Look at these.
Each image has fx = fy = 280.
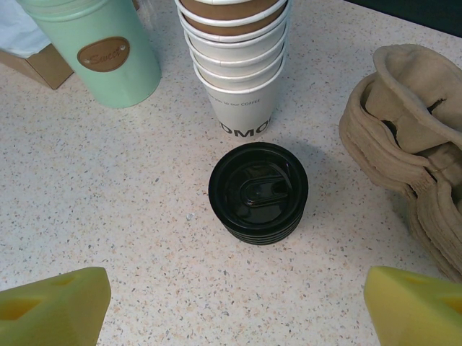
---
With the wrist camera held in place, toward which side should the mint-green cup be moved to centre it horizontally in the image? right
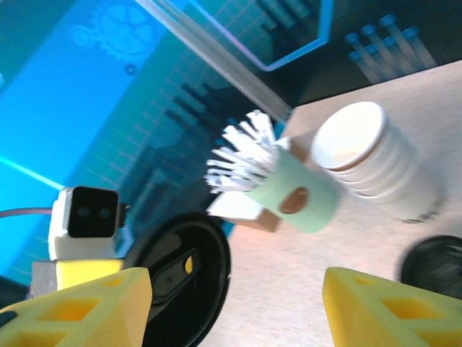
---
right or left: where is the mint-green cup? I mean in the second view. right
